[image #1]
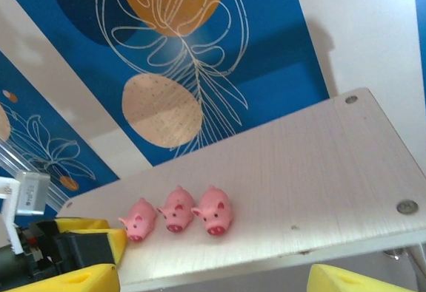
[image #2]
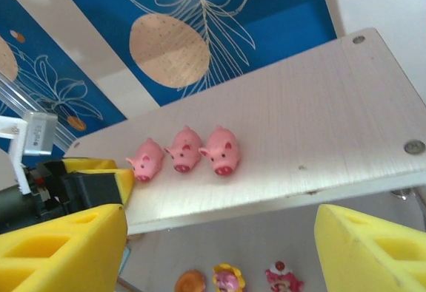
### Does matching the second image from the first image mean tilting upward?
no

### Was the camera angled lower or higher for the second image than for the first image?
lower

